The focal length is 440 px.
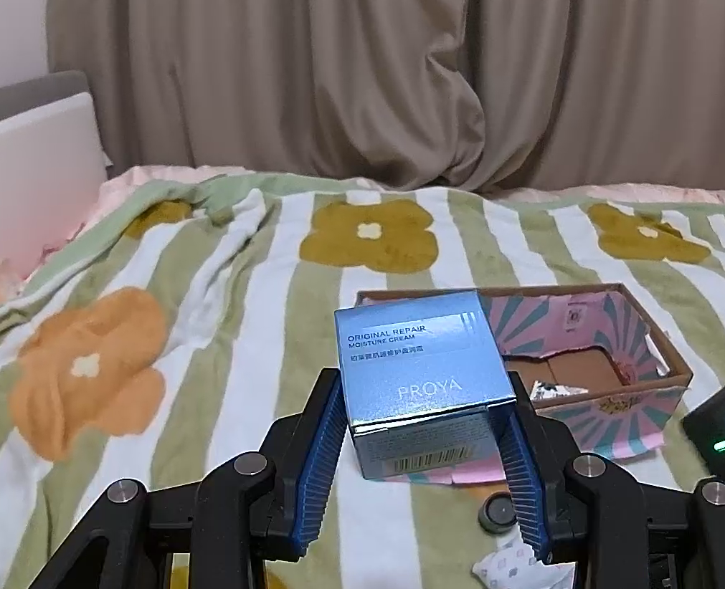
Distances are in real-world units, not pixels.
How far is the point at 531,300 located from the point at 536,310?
17 mm

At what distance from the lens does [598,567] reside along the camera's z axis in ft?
0.169

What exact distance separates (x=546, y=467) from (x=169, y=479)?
0.450 metres

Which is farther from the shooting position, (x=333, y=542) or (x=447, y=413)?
(x=333, y=542)

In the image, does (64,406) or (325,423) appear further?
(64,406)

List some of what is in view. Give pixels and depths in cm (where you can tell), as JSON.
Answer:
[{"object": "blue cream carton", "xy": [421, 377], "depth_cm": 11.0}, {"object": "open pink cardboard box", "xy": [607, 349], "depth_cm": 50.1}, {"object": "striped flower blanket", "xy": [120, 349]}]

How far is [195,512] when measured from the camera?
0.071 meters

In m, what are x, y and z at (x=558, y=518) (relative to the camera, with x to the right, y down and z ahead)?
(0.034, 0.041, 0.066)

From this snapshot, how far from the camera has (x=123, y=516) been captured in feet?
0.221

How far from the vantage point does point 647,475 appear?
1.203 feet

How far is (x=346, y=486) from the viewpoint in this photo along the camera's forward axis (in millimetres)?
413

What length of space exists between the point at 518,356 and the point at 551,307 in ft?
0.256

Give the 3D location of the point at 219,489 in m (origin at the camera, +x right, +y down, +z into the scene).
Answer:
(-0.029, 0.037, 0.076)

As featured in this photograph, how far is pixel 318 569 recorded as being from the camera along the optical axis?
337 mm

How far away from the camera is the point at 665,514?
6.2 cm

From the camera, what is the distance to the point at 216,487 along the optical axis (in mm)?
77

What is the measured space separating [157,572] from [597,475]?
0.293ft

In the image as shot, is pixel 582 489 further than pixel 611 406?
No
